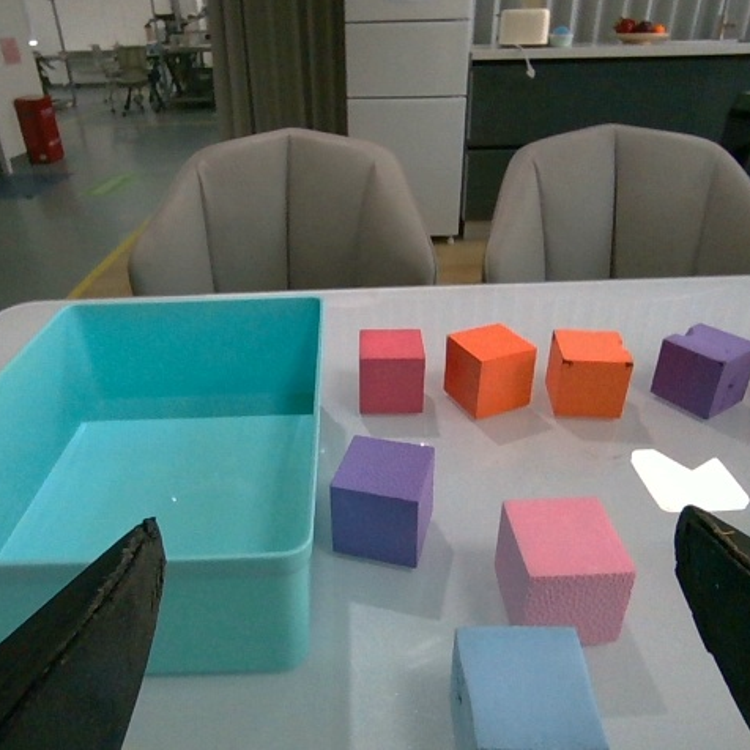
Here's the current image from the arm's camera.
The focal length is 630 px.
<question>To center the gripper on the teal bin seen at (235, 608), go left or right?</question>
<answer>left</answer>
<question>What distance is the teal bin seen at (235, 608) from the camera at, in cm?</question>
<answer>31.8 centimetres</answer>
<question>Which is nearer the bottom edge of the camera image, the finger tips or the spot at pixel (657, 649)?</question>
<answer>the spot at pixel (657, 649)</answer>
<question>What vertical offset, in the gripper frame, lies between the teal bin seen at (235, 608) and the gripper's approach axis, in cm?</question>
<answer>19.0 centimetres down</answer>
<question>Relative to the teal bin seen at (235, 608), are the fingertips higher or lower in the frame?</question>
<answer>higher</answer>
